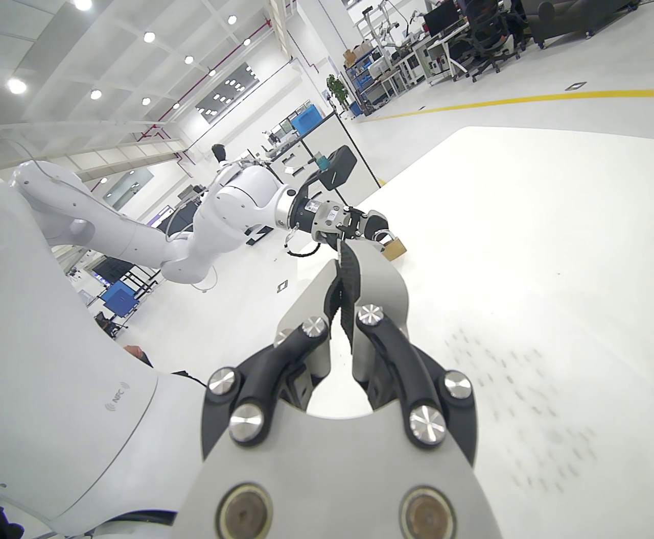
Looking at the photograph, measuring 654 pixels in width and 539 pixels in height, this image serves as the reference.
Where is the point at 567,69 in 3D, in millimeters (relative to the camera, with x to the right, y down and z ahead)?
(2235, -1798, 2093)

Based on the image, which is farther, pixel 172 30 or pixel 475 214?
pixel 172 30

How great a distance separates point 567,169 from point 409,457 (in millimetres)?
465

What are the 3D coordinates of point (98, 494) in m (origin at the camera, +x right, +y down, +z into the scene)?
(-0.267, 0.270, 0.231)

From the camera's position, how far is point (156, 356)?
3273 mm

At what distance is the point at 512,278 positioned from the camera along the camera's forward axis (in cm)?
27.5

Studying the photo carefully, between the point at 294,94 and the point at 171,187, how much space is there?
3.924 metres

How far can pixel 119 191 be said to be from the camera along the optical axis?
220.47 inches

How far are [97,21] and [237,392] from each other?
495.1cm

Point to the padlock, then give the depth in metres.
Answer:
[395, 248], 0.433 metres

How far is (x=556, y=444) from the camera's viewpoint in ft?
0.523

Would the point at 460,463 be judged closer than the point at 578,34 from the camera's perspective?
Yes

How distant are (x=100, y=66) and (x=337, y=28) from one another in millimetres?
4574

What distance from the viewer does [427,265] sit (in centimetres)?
37.7

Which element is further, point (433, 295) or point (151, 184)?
point (151, 184)

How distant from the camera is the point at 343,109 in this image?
247.66 inches

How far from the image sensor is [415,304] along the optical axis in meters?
0.336

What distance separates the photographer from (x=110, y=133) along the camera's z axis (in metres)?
4.774
